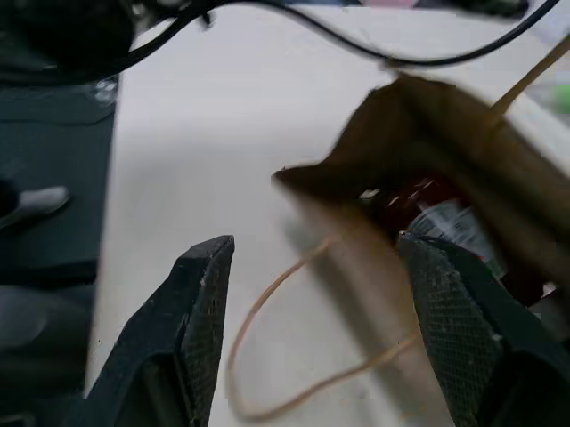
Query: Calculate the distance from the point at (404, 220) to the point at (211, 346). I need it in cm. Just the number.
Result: 19.9
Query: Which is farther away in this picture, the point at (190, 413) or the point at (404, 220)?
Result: point at (404, 220)
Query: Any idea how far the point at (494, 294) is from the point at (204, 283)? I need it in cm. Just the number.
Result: 5.6
